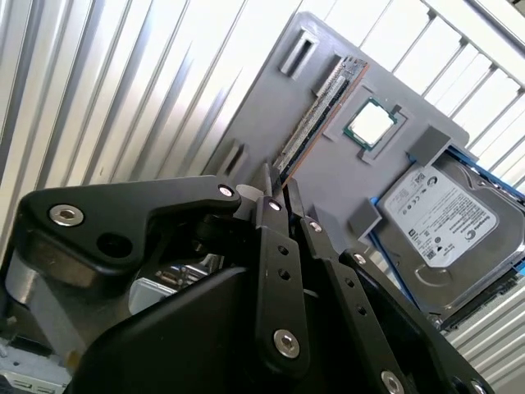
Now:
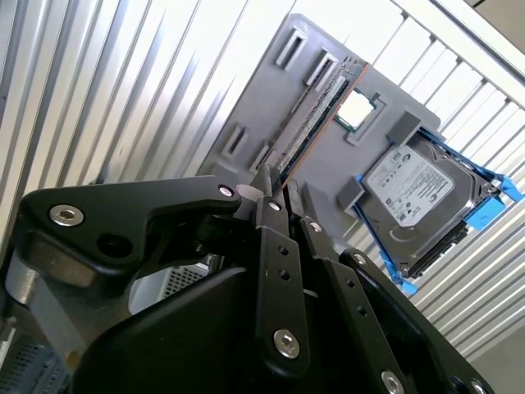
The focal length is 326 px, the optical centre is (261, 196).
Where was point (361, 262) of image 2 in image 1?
on the gripper
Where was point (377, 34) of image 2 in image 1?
[399, 37]
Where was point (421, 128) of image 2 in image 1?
[449, 146]
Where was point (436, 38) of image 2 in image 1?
[468, 42]
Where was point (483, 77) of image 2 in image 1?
[520, 86]
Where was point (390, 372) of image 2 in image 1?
on the gripper
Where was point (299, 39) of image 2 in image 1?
[308, 43]
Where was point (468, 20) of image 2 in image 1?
[506, 20]
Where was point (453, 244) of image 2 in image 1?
[498, 294]
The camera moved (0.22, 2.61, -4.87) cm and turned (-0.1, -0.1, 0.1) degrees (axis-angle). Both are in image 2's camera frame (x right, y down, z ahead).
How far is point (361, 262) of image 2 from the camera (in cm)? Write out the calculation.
In image 1: it moves with the camera, so can't triangulate
Depth by eye ~ 11.4 cm
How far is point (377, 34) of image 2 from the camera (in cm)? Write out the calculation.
In image 1: (399, 37)
Lens distortion: small
With the camera's turn undone = (399, 37) rotated by (0.1, 0.1, -0.1) degrees = (400, 36)
Shift in x = 400 - 377 = 23 px
Pixels from centre = 400 - 261 = 139 px
Depth = (focal length * move right - pixels from centre * move ahead) / shift = (326 * 0.22 - 139 * (-4.87)) / 23 = (71.72 - (-676.93)) / 23 = 748.65 / 23 = 32.5 cm
